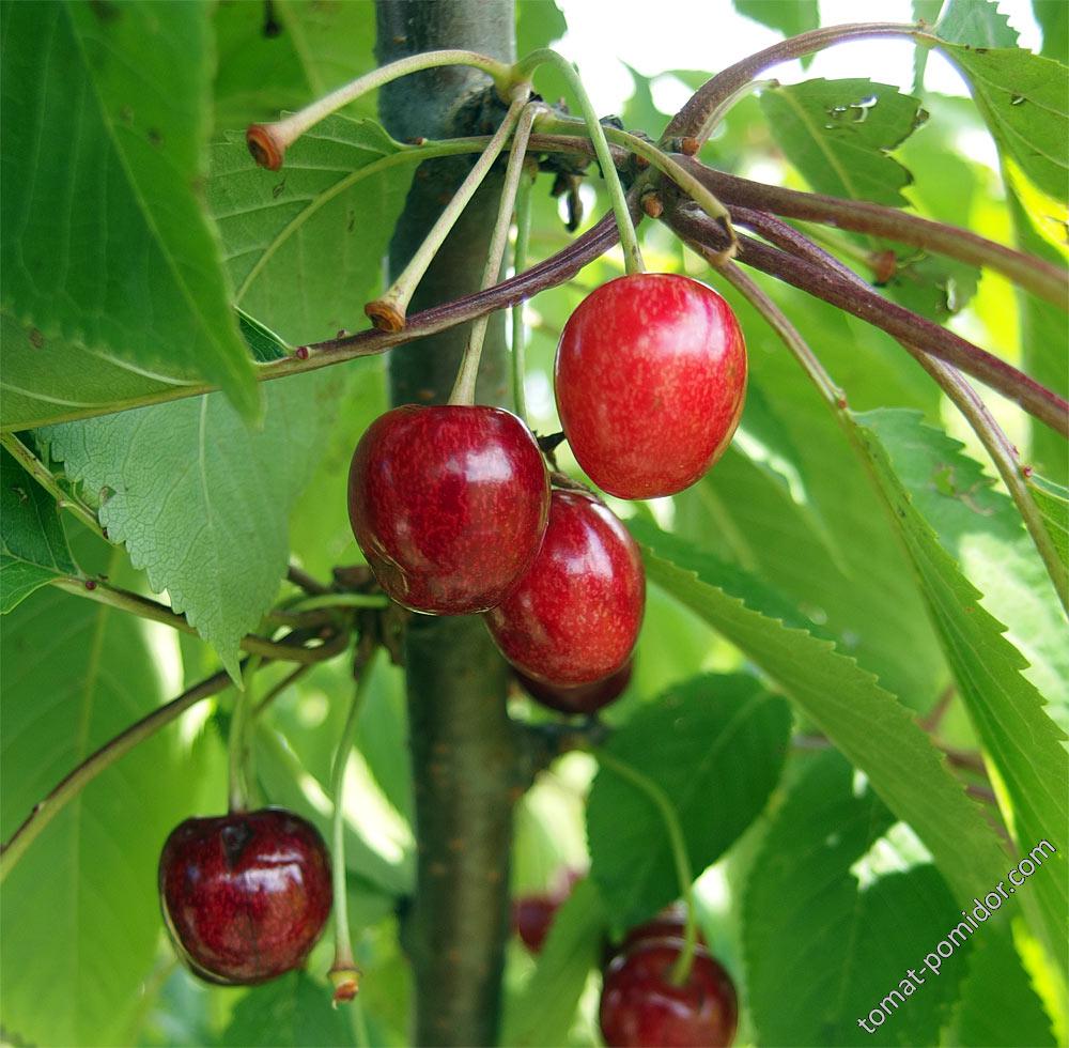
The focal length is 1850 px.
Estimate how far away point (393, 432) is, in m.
0.19
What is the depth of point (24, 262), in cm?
17.1
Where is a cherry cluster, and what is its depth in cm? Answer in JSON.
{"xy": [541, 533], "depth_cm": 19.8}
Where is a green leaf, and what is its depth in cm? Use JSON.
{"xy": [838, 707], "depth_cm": 23.2}
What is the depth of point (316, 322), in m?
0.24
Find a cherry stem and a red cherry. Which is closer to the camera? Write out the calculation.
Cherry stem: at (337, 829), depth: about 23.2 cm
Red cherry: at (649, 382), depth: about 18.8 cm
Comparison: 18.8 < 23.2
Closer: red cherry
